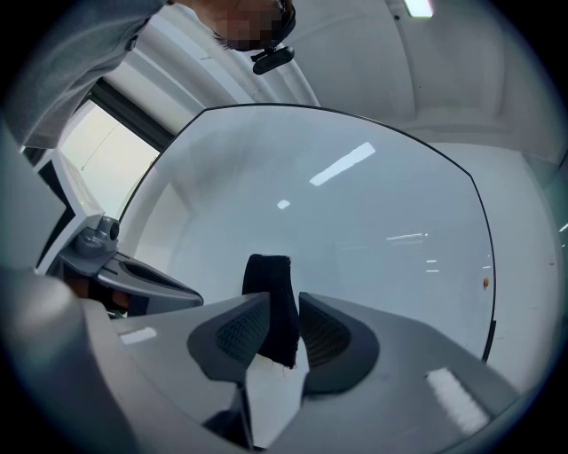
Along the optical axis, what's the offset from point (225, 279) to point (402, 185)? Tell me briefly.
2.1 in farther.
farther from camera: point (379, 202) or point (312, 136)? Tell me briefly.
Probably point (312, 136).
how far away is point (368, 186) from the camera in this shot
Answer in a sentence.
It's about 9.4 in away.
